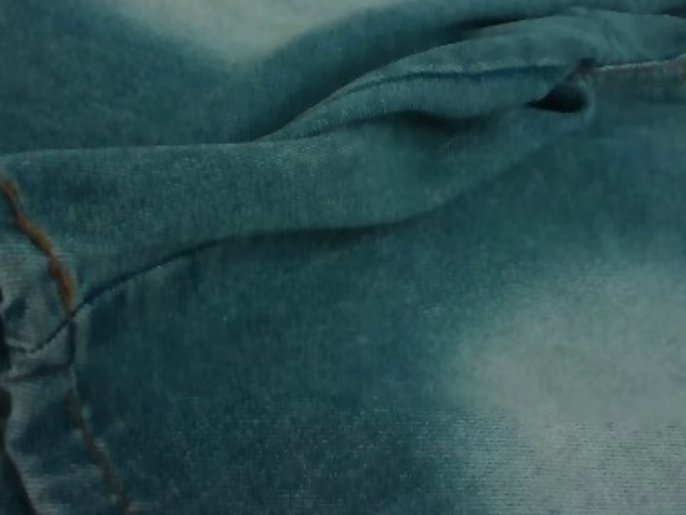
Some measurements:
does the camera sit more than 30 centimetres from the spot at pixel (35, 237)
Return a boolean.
False
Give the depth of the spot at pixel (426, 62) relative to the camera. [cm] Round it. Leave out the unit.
30
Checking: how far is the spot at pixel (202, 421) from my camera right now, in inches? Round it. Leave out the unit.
9
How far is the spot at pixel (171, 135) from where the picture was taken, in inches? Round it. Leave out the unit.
11
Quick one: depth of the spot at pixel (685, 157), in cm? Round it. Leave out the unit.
39
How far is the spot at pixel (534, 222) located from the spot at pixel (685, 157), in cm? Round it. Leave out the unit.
9
